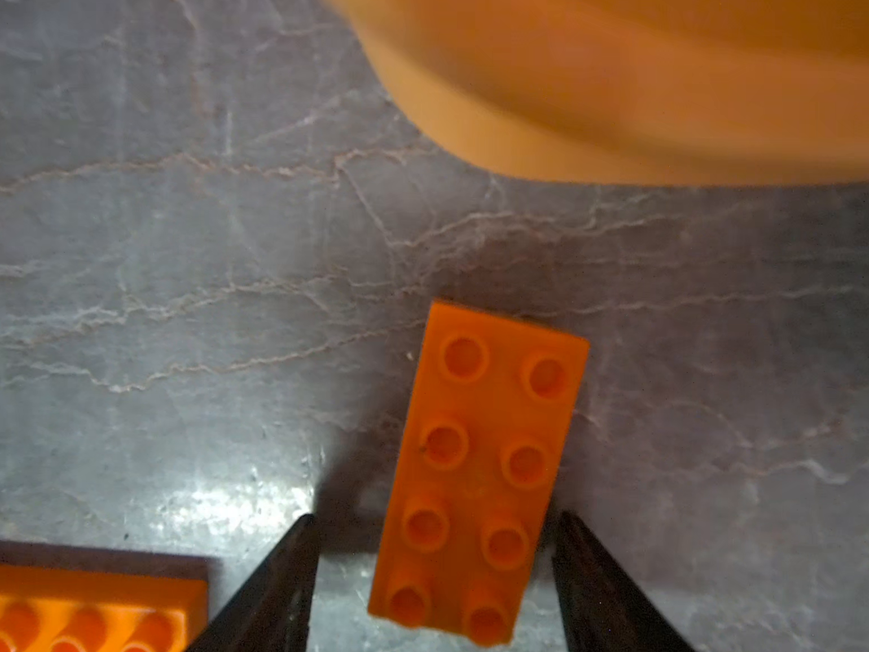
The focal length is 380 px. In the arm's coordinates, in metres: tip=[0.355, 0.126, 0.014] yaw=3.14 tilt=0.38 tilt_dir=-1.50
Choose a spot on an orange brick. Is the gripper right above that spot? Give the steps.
Orange brick: pixel (483, 462)
Where the gripper would land: (428, 539)
Gap right in the picture ~ 0.012 m
Gap up in the picture ~ 0.026 m
Picture right, in the arm's axes = (cos(yaw), sin(yaw)) = (cos(3.14), sin(3.14)) = (-1.000, 0.002)
Picture up, in the arm's axes = (-sin(yaw), cos(yaw)) = (-0.002, -1.000)
Move = gap right * picture right + gap up * picture up = 0.012 * (-1.000, 0.002) + 0.026 * (-0.002, -1.000) = (-0.012, -0.026) m
Target = tip + move = (0.355, 0.126) + (-0.012, -0.026) = (0.343, 0.100) m
Distance to move = sqrt((-0.012)**2 + (-0.026)**2) = 0.029 m
Lined up (within 0.02 m)? 0.029 >= 0.02, so no
